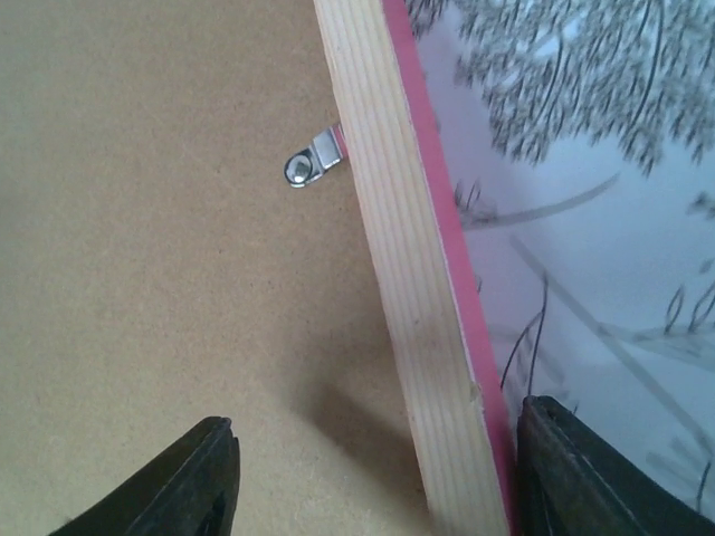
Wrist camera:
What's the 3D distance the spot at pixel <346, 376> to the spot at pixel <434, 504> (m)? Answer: 0.036
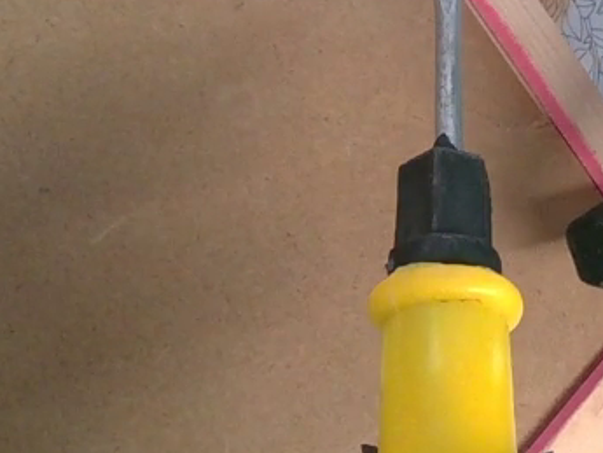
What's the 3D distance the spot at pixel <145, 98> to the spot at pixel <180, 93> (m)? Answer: 0.007
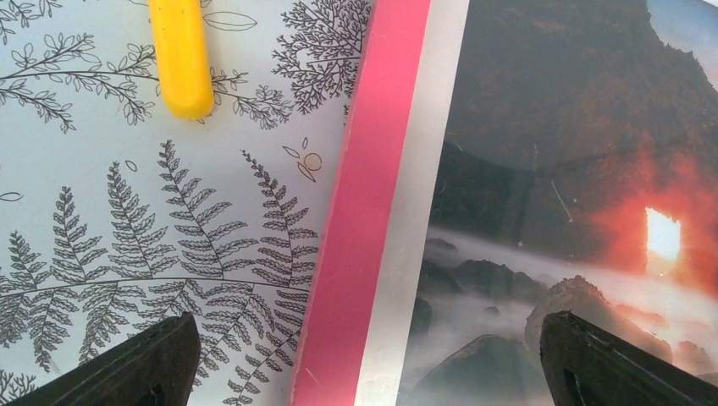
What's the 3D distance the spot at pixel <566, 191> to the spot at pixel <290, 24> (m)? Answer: 0.147
